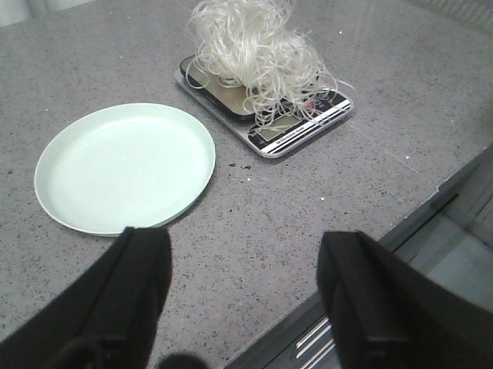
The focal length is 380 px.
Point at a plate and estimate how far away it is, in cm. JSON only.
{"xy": [131, 164], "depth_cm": 41.4}
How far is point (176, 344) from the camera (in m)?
0.30
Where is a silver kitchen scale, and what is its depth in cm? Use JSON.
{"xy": [273, 141], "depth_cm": 41.7}
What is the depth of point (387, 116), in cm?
47.9
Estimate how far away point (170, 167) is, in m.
0.41
